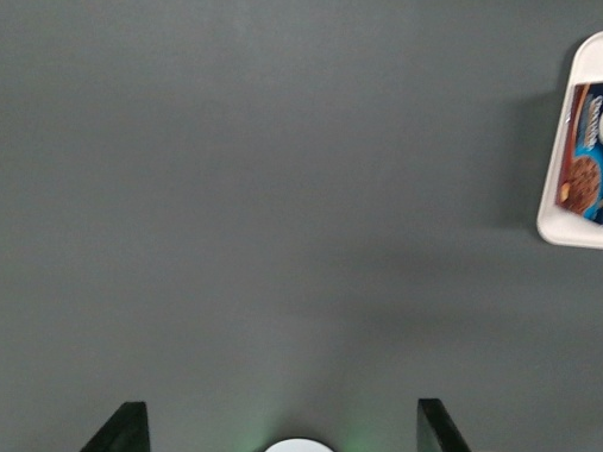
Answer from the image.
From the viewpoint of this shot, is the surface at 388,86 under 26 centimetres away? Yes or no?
No
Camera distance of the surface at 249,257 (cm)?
64.5
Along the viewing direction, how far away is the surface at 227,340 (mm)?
677
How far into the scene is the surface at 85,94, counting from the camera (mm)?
605
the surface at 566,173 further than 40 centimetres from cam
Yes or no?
Yes
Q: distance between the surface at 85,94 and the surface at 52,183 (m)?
0.130
